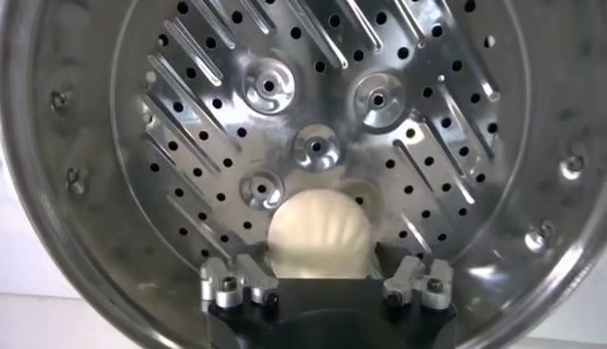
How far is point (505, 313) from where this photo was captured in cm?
17.8

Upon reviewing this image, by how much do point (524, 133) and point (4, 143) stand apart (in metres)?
0.28

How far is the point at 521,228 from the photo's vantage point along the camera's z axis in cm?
19.7

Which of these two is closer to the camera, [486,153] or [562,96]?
[562,96]

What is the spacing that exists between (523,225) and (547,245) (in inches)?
0.89

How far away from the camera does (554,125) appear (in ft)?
0.58

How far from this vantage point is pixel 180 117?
0.21 m

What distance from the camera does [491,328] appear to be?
18.1 cm

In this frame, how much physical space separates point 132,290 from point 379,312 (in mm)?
151

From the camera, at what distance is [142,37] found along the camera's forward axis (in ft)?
0.62

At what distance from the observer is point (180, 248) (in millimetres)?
249

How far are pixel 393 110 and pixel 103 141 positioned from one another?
0.626ft

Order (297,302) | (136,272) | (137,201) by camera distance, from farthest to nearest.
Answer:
1. (137,201)
2. (136,272)
3. (297,302)

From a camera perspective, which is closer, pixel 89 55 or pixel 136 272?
pixel 89 55

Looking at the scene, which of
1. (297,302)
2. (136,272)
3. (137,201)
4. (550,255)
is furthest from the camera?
(137,201)

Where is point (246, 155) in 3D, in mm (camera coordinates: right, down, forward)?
(-43, -15, 220)

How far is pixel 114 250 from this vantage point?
19.7 centimetres

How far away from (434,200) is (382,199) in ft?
0.12

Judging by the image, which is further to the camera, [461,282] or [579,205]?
[461,282]

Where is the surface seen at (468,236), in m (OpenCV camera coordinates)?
(0.120, 0.045, 0.229)

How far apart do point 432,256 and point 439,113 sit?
11.1 cm

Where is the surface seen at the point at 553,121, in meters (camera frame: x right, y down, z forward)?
(0.142, -0.031, 0.178)

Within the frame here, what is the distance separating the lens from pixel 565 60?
15.9 cm
